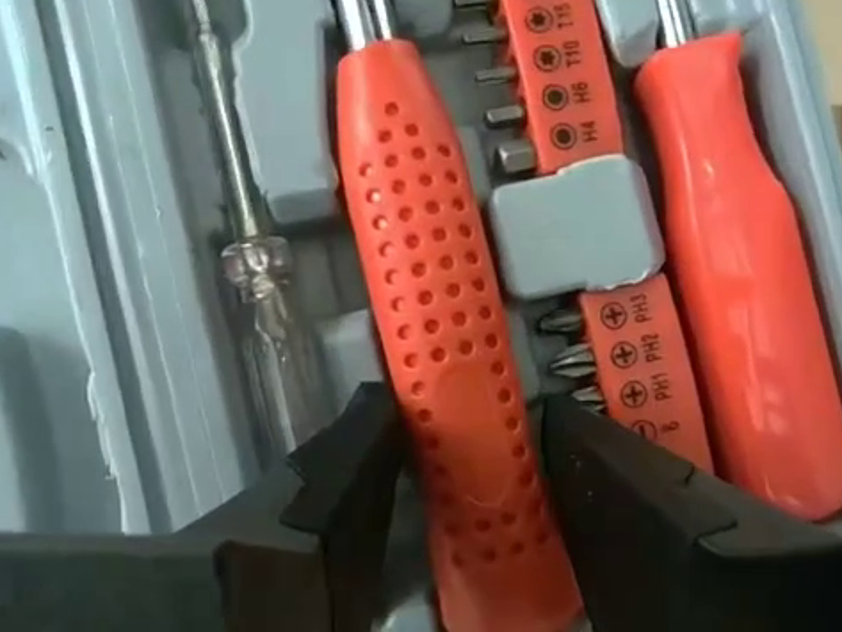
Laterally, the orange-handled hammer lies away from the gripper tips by 0.6 cm to the left.
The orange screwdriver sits 5.1 cm from the gripper's fingertips.
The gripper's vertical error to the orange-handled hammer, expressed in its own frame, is 3.2 cm up.
